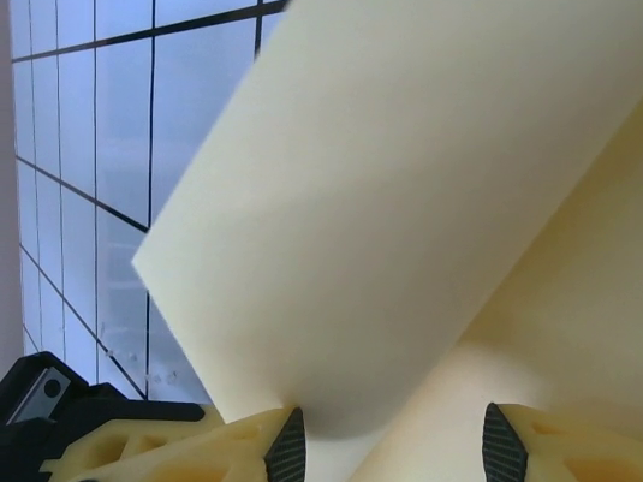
(1) what's the forward distance to the paper at (x=426, y=106) from the fingertips along the approach axis
Solution: approximately 1.7 cm
(2) Q: lateral offset of the paper at (x=426, y=106) from the end effector's fingertips.
Solution: right by 0.5 cm
